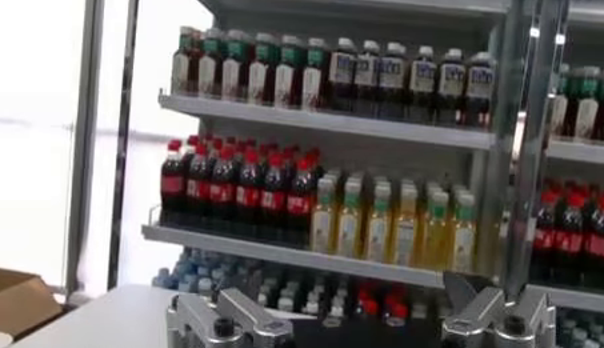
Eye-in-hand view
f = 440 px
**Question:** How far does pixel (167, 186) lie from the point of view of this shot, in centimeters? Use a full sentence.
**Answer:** Pixel (167, 186) has a depth from the camera of 122.9 centimeters.

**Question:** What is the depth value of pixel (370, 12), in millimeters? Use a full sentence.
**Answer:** The range from the camera to pixel (370, 12) is 1253 millimeters.

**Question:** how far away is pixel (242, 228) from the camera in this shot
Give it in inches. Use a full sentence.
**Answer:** The range from the camera to pixel (242, 228) is 47.5 inches.

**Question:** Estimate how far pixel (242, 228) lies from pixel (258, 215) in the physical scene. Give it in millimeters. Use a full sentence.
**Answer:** Going straight from pixel (258, 215) to pixel (242, 228) covers 58 millimeters.

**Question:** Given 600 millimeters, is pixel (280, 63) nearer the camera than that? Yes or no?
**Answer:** No

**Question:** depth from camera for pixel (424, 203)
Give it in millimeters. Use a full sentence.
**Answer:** From the lens, pixel (424, 203) is about 1169 millimeters away.

